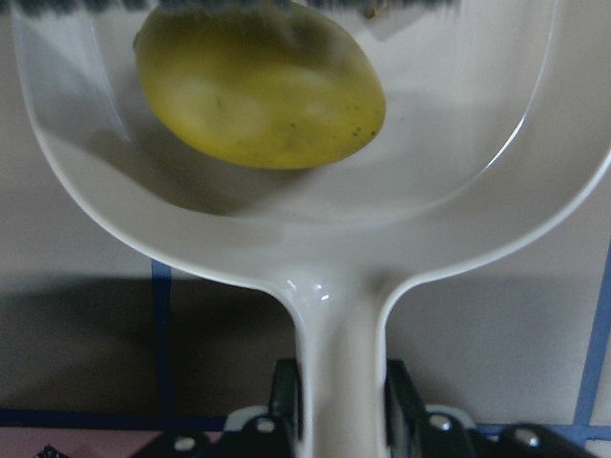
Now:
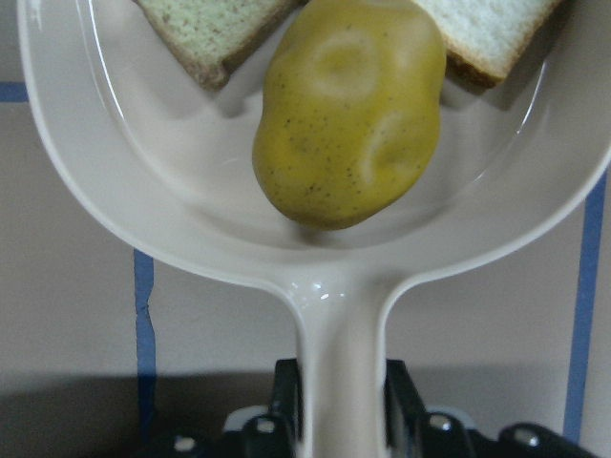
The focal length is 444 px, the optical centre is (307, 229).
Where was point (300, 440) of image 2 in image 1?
moved
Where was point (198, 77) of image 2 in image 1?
out of view
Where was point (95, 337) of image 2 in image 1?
[107, 237]
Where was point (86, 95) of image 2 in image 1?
out of view
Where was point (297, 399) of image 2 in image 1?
on the gripper
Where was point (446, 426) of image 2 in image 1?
on the gripper
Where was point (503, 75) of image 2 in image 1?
out of view
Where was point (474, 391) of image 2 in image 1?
[500, 302]
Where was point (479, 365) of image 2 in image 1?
[507, 276]
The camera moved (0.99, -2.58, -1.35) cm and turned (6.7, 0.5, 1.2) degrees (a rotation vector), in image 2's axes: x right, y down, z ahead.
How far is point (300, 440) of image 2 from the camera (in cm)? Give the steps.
In image 1: it moved, so can't triangulate
Estimated depth ~ 14.5 cm
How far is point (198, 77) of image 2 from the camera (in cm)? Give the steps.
In image 1: out of view, so can't triangulate
Estimated depth ~ 20.0 cm
